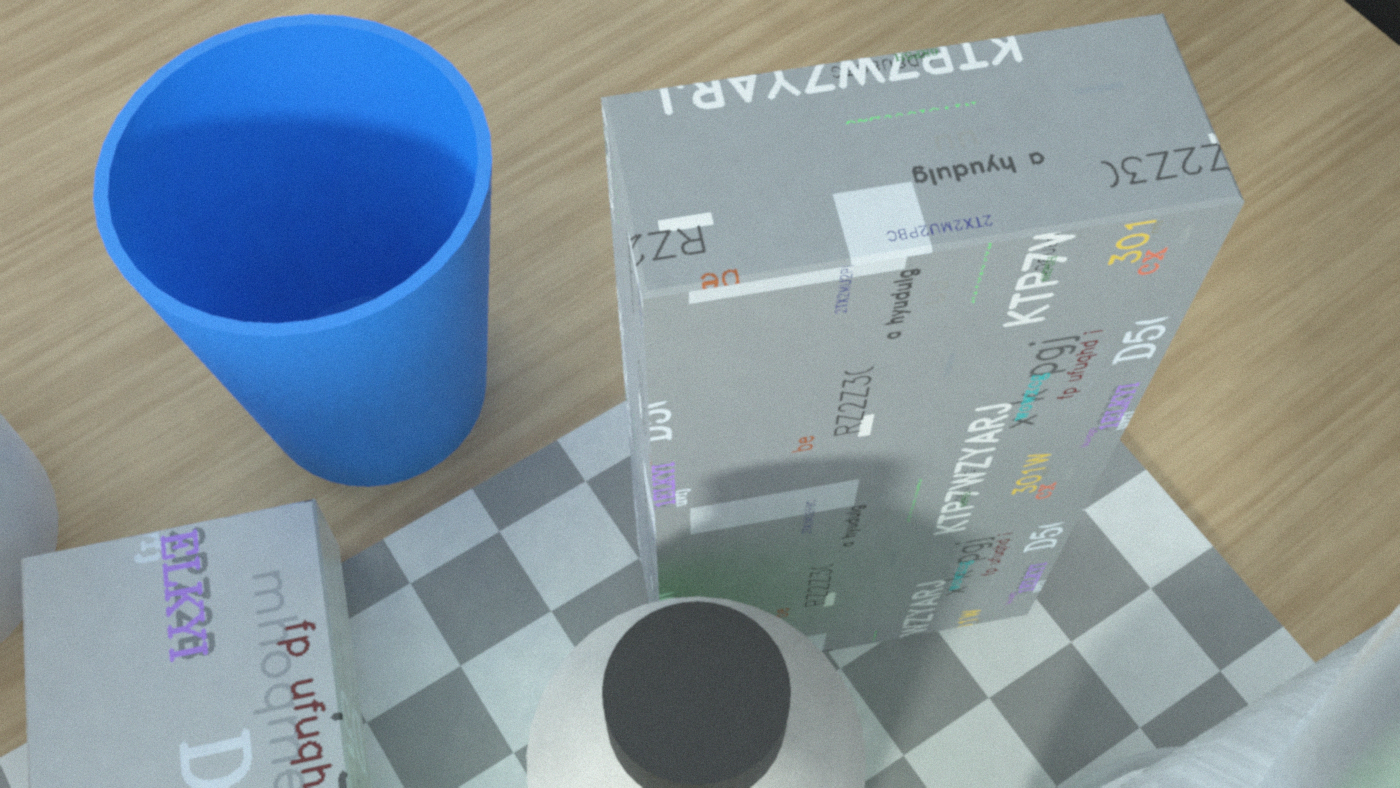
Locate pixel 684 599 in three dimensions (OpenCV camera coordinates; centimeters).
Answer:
(-0.3, 3.9, 29.8)

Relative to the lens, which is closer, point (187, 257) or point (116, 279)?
point (187, 257)

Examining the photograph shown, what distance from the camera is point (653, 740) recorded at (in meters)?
0.247

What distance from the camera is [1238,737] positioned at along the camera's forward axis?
24.1 centimetres

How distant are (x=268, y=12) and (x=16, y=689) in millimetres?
216

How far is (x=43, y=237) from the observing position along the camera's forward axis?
445 mm

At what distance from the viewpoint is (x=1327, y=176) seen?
0.456 meters

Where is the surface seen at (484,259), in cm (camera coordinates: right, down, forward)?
(-4.8, -3.0, 35.5)

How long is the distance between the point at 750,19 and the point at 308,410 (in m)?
0.202

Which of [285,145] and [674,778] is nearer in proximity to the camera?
[674,778]

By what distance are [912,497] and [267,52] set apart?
0.580ft

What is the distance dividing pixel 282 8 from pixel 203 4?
0.080ft

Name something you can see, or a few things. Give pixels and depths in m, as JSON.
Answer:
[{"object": "box", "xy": [900, 315], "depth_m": 0.246}]

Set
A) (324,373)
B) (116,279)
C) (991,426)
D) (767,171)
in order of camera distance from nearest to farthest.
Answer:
(767,171)
(991,426)
(324,373)
(116,279)

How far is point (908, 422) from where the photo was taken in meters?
0.280

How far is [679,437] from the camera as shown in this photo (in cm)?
26.8

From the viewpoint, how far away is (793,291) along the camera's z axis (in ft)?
0.766

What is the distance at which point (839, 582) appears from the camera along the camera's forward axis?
1.130 ft
